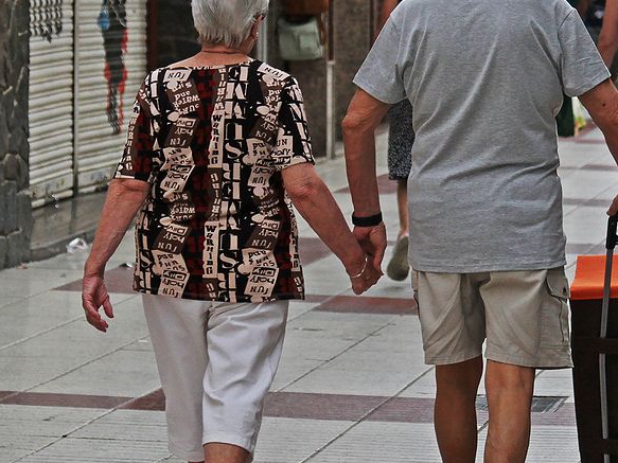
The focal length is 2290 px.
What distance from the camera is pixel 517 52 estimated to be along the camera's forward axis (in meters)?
5.89

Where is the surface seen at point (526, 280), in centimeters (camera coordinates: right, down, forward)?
(56, 13, 590)

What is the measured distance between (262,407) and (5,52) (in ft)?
19.7

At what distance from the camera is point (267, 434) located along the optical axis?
8.03 meters

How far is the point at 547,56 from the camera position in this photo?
5.92 metres

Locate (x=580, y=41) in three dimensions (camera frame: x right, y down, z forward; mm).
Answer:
(708, -494, 5928)

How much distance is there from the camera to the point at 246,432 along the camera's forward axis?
6130 millimetres

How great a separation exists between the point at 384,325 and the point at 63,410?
235cm

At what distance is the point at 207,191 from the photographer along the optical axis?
613 centimetres

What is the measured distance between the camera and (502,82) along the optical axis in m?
5.88

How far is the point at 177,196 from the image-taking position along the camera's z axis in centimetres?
614

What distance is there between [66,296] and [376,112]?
5316mm

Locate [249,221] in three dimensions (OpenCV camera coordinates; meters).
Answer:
(-0.16, -0.03, 6.13)

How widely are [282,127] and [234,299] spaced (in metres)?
0.47

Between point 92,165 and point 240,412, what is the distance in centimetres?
840

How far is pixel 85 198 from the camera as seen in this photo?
13996 mm

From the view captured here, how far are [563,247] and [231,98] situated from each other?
0.97 m

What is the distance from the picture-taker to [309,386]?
29.3 ft
